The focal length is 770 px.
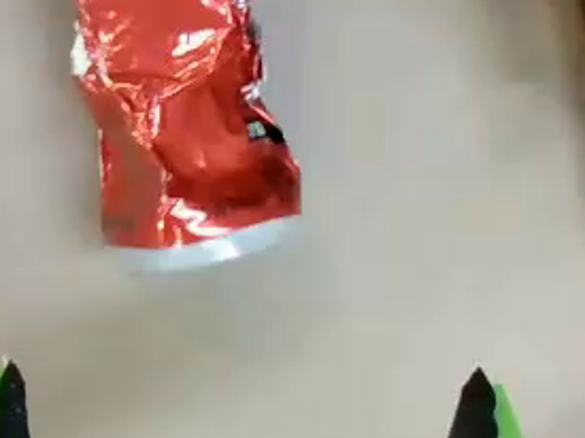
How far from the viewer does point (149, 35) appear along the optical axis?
163mm

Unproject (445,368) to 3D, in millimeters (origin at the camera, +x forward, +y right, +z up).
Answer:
(258, 54, -51)

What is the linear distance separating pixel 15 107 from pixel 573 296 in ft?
0.684

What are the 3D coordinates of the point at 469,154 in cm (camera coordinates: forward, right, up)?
(25.2, 5.9, 2.2)

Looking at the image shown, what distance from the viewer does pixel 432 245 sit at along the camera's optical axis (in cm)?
25.0

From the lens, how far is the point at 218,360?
8.92 inches

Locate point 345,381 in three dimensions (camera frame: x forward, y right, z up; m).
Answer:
(0.244, 0.018, -0.052)

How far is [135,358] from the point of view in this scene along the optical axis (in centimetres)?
21.7

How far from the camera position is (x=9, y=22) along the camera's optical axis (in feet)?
0.636

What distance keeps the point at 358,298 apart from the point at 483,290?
5.0 centimetres

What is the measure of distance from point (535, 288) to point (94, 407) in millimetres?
160

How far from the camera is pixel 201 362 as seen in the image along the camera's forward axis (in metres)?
0.225

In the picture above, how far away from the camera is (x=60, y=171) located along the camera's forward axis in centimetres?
20.2

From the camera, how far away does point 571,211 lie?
10.80 inches

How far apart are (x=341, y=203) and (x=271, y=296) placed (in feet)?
0.117

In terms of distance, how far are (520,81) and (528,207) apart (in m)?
0.044

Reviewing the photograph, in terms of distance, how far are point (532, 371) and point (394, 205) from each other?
0.089 meters

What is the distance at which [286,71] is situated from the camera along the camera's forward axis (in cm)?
22.4
